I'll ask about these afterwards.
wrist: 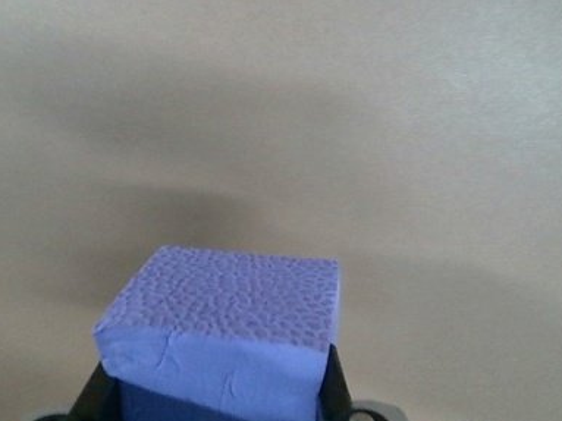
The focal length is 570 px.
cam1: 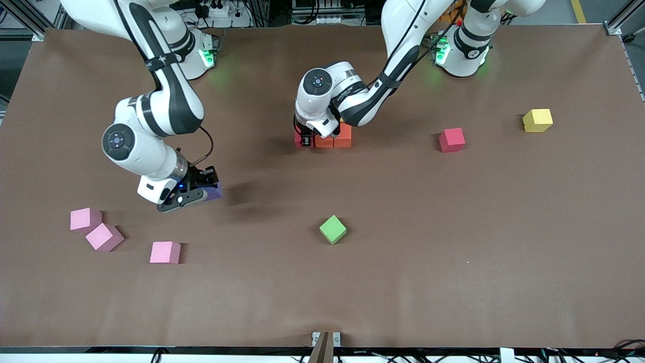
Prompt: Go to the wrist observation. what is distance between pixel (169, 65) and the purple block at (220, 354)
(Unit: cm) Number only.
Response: 18.6

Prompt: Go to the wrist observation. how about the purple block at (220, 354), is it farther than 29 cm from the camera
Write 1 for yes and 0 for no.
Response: 0

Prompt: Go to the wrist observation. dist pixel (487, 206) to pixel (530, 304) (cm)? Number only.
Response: 5.4

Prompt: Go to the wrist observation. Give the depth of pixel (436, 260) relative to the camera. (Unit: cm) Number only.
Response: 28.7

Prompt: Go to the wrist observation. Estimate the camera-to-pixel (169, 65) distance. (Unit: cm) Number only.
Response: 27.8

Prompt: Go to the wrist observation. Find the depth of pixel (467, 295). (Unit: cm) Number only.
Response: 28.9

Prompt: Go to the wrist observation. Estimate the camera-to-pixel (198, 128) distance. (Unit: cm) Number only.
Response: 28.4

